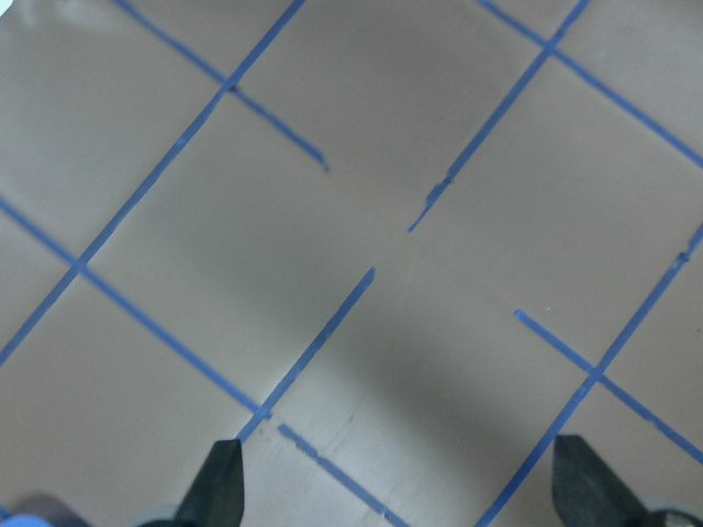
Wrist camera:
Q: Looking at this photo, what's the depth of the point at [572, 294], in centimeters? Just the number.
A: 52
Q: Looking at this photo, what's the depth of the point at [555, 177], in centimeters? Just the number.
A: 53
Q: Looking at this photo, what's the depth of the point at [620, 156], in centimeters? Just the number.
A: 53
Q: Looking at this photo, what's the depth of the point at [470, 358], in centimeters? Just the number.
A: 51
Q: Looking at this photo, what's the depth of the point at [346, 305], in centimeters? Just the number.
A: 52
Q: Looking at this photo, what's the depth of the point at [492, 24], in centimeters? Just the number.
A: 54
